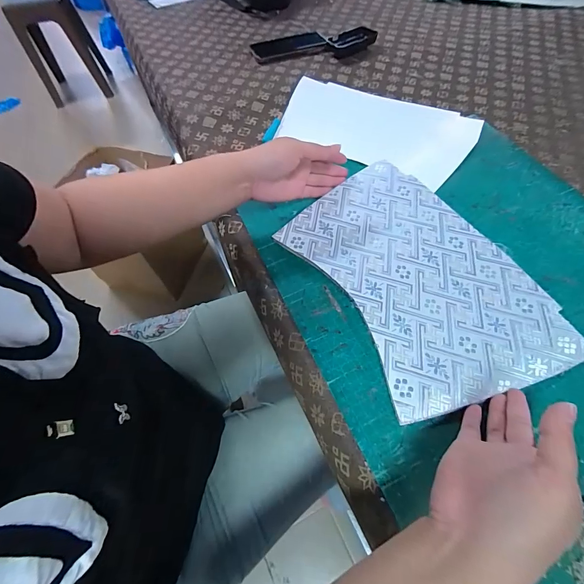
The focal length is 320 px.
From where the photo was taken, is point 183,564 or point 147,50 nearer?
point 183,564

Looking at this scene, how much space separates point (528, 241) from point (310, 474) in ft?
1.323

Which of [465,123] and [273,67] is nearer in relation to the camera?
[465,123]

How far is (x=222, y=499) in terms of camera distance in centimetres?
39.0

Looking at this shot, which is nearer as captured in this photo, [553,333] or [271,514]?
[553,333]

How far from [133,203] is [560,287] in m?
0.491

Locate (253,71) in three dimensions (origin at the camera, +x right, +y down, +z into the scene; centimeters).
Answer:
(-7.6, -44.1, 63.1)

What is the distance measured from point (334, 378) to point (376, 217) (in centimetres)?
21.6

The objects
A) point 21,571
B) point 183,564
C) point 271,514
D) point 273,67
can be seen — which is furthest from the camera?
point 273,67

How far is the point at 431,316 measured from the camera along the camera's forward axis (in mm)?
341

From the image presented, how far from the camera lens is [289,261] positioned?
400 mm

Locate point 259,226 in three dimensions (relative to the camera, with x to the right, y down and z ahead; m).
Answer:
(-0.044, -0.088, 0.431)

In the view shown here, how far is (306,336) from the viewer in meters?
0.349

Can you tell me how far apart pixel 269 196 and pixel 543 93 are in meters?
0.575

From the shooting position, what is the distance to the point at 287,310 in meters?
0.366

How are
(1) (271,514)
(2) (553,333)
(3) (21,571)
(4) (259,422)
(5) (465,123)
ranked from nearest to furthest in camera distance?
(3) (21,571), (2) (553,333), (1) (271,514), (4) (259,422), (5) (465,123)

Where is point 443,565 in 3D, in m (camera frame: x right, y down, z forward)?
(0.085, 0.154, 0.182)

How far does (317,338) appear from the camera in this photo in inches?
13.64

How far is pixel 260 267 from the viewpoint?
0.397 m

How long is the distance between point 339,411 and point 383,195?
285 mm

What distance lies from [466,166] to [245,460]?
51.9cm

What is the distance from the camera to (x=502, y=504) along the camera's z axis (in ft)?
0.610

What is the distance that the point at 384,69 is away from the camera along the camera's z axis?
0.626m
